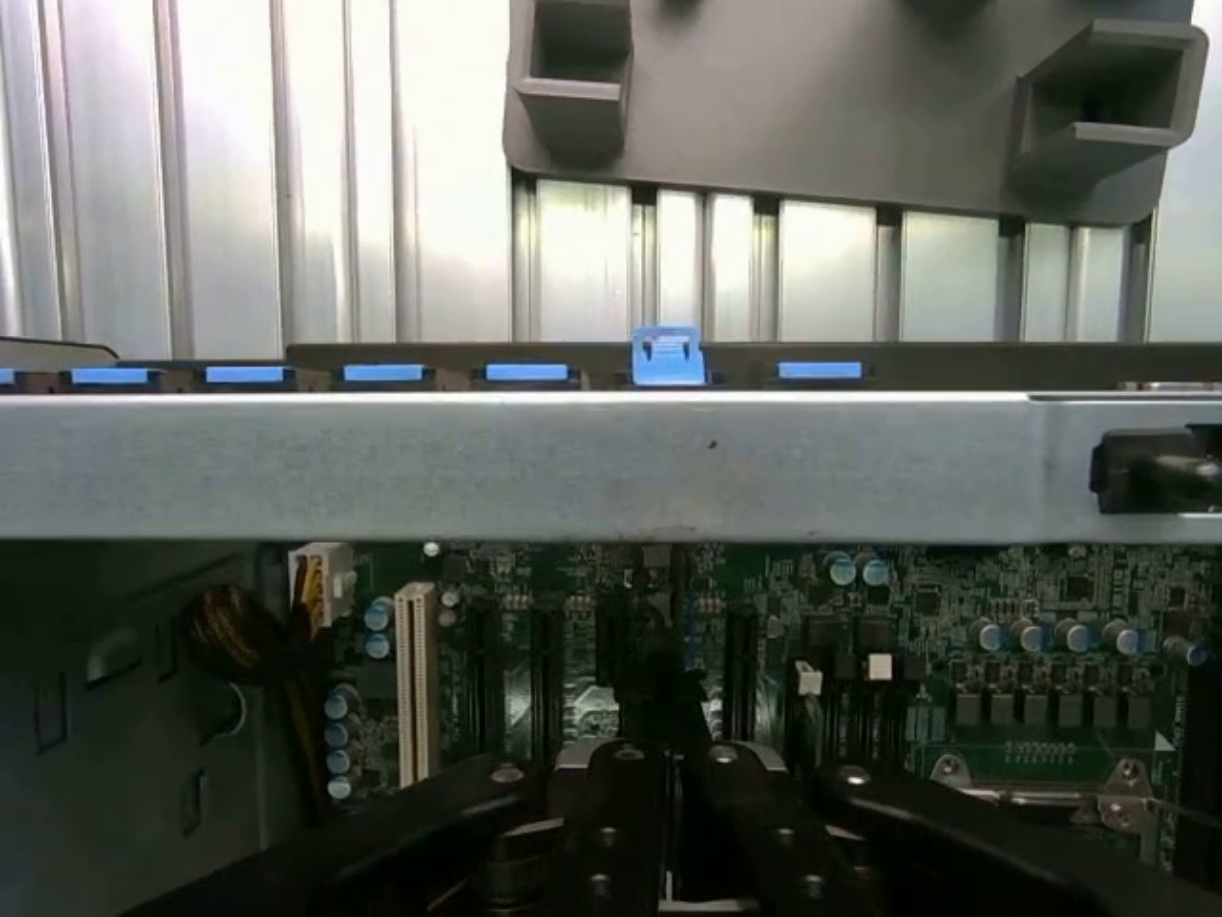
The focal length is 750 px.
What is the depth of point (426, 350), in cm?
24.0
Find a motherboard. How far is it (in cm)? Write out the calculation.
Pixel: (1016, 677)
Edge pixels: (330, 690), (1183, 706)
Size in pixels = √((1183 - 330)² + (706 - 690)²) = 853 px
Real size ≈ 27.0 cm
Distance from the camera = focal length · real size / size in pixels = 750 · 27.0 / 853 = 23.7 cm
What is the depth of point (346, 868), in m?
0.080
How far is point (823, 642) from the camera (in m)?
0.231
